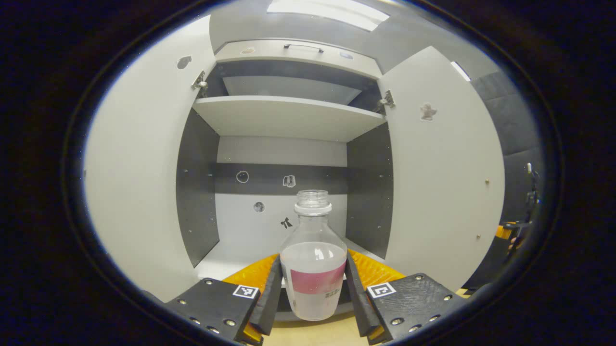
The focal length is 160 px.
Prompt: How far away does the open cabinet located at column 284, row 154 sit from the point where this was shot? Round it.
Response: about 0.55 meters

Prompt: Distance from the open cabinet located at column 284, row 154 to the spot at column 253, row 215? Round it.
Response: about 0.28 meters

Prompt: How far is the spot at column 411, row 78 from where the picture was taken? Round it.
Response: about 0.24 meters

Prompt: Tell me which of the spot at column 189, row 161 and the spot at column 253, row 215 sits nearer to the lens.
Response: the spot at column 189, row 161

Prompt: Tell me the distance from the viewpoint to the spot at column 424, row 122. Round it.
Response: about 0.25 meters

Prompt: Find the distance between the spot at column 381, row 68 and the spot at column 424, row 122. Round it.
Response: about 0.34 meters

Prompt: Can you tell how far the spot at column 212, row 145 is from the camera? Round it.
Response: about 0.44 meters

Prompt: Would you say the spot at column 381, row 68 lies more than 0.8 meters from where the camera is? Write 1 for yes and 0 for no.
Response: 0

